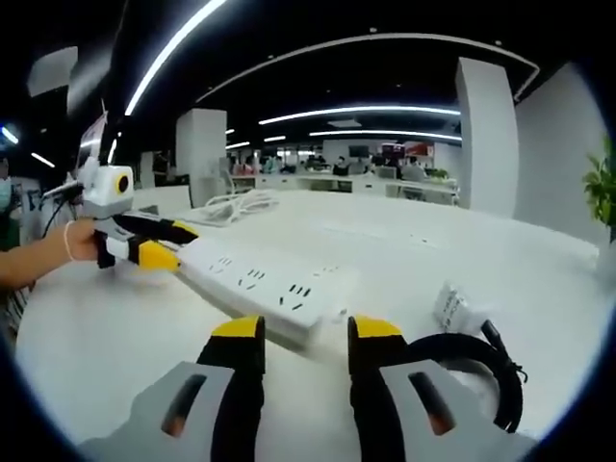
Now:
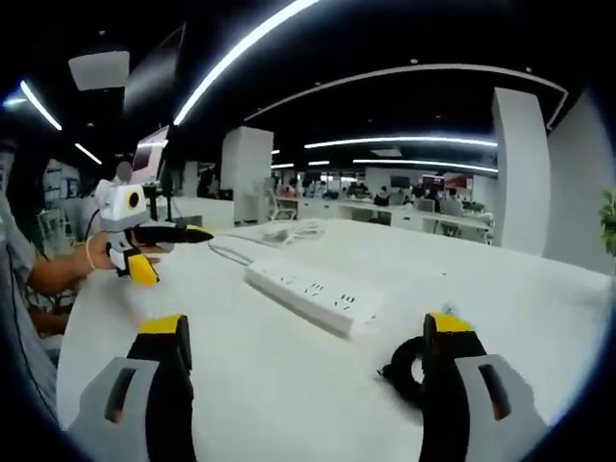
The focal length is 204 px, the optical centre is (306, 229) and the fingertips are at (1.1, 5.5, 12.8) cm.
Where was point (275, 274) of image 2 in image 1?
[206, 262]
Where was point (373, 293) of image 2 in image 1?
[340, 275]
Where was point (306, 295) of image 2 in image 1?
[240, 288]
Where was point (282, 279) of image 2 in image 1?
[211, 267]
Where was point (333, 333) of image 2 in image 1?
[282, 345]
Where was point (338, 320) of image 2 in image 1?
[285, 326]
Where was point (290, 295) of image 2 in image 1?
[217, 288]
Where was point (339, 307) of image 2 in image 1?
[286, 306]
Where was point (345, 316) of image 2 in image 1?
[296, 319]
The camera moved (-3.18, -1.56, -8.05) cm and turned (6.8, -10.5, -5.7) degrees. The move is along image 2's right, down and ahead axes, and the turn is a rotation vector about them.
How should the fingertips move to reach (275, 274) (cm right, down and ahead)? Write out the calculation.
Match in image 1: (206, 262)
Lens distortion: too large to triangulate
Depth ≈ 29.0 cm
Right of the camera ≈ -4.5 cm
Down from the camera ≈ 6.6 cm
Offset = (right, down, depth) − fingertips = (-4.5, 6.6, 29.0) − (1.1, 5.5, 12.8) = (-5.6, 1.1, 16.2) cm
Between the fingers? no
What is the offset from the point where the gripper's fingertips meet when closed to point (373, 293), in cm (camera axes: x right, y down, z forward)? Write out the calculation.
Match in image 1: (340, 275)
Lens distortion: too large to triangulate
Depth ≈ 24.2 cm
Right of the camera ≈ 8.6 cm
Down from the camera ≈ 8.1 cm
Offset = (right, down, depth) − fingertips = (8.6, 8.1, 24.2) − (1.1, 5.5, 12.8) = (7.5, 2.6, 11.4) cm
Between the fingers? no
